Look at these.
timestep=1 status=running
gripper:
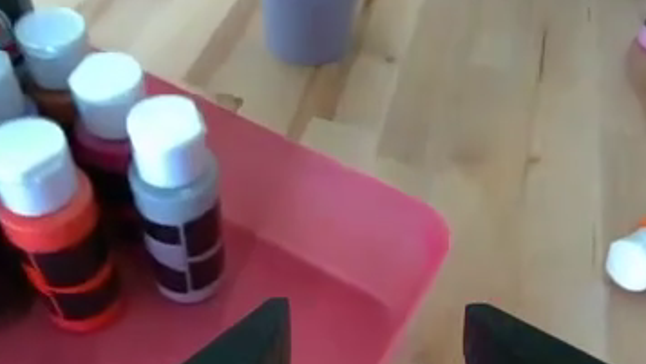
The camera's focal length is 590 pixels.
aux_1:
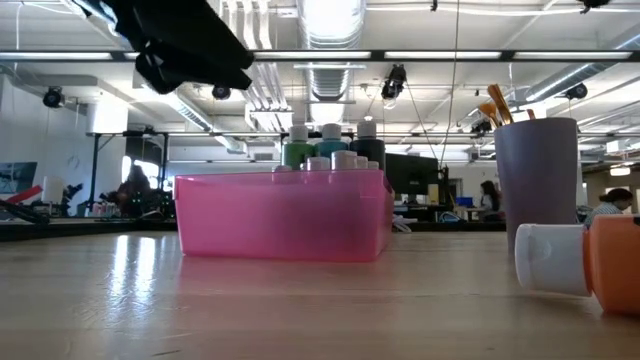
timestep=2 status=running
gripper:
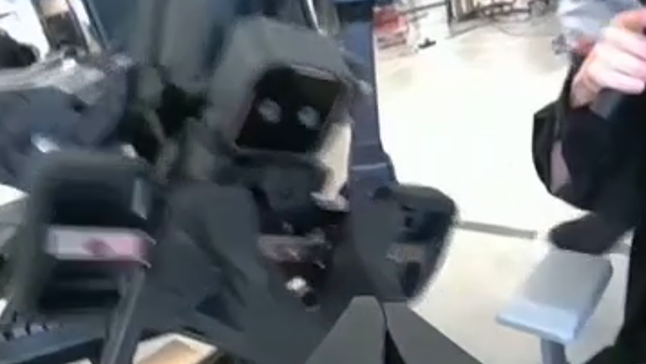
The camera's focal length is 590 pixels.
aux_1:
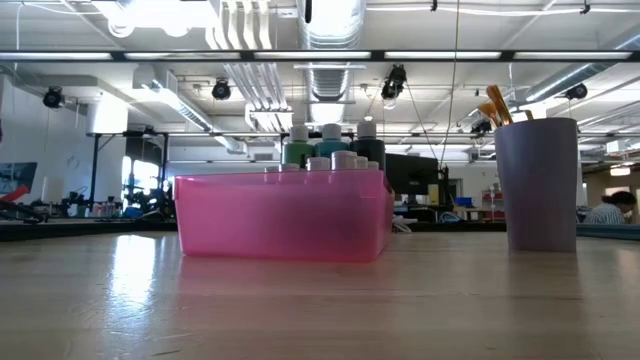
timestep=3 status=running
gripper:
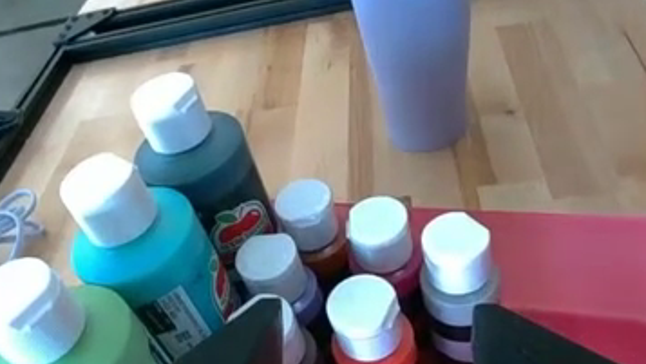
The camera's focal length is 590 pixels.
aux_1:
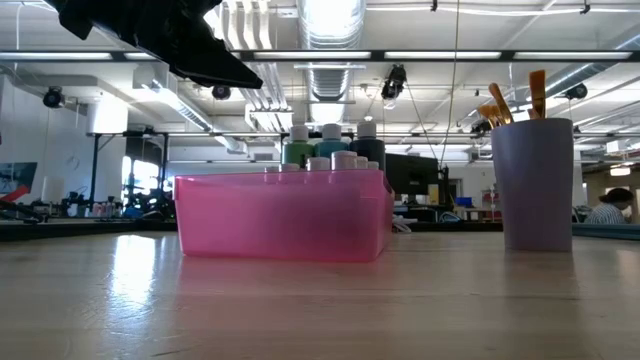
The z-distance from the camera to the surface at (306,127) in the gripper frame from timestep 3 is 48 centimetres.
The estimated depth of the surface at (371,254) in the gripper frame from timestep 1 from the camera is 27 centimetres.
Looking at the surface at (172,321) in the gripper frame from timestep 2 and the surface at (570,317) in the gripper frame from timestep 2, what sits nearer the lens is the surface at (172,321) in the gripper frame from timestep 2.
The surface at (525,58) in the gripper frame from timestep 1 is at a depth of 42 centimetres.
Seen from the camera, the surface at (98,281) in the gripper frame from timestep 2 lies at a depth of 20 centimetres.
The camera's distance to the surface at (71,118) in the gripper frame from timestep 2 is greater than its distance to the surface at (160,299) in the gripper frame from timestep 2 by 7 centimetres.
